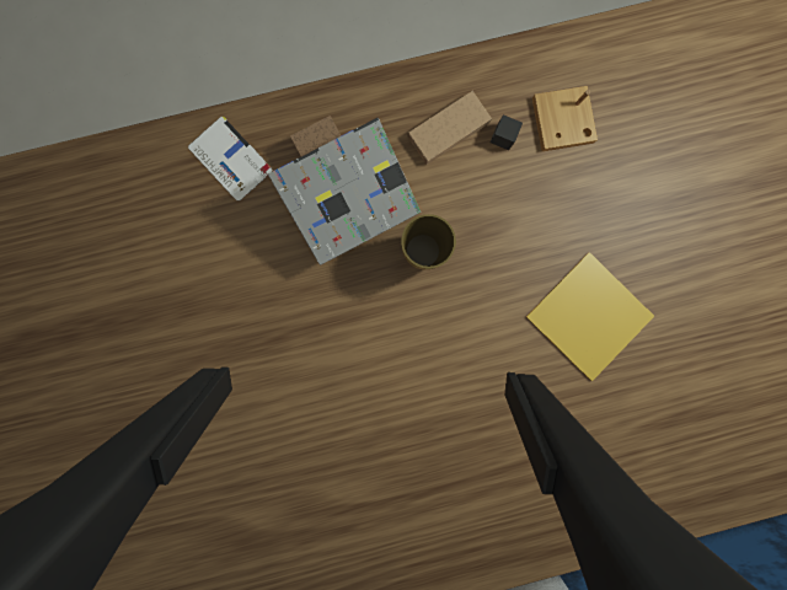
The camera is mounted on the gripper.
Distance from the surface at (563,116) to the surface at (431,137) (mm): 155
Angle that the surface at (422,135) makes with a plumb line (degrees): 90
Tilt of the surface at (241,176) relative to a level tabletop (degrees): 0
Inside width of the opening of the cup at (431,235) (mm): 50
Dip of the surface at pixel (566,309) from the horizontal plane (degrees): 0
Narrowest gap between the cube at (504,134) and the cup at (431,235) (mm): 124
